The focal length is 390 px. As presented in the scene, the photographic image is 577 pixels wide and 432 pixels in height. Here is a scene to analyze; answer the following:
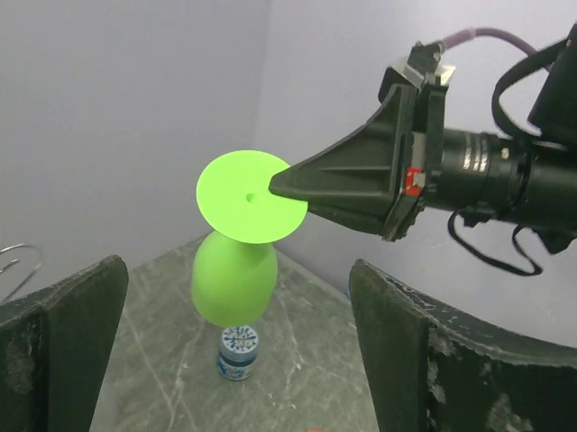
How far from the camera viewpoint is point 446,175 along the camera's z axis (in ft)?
0.83

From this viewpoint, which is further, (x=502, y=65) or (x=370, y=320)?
(x=502, y=65)

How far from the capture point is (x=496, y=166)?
0.837ft

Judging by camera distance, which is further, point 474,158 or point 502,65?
point 502,65

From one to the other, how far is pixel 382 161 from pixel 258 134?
0.67m

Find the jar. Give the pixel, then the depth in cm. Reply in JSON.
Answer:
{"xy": [239, 352], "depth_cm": 59.8}

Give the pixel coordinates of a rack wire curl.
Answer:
(15, 261)

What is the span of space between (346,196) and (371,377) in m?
0.15

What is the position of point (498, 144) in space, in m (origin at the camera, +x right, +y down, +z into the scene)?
(0.133, -0.046, 0.260)

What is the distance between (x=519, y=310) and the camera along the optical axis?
671 millimetres

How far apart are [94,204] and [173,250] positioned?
0.25 m

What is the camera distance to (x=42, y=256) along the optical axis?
24.37 inches

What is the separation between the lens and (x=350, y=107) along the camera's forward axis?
730 millimetres

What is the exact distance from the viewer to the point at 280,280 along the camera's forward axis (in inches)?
33.60

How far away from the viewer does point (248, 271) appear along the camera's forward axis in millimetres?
314

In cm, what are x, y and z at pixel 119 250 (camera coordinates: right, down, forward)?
(-33.8, 6.9, 74.8)

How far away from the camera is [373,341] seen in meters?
0.12

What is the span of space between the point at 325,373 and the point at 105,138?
545 millimetres

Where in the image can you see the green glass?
(233, 283)

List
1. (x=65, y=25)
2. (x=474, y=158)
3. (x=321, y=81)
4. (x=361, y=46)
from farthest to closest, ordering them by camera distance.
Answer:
(x=321, y=81)
(x=361, y=46)
(x=65, y=25)
(x=474, y=158)
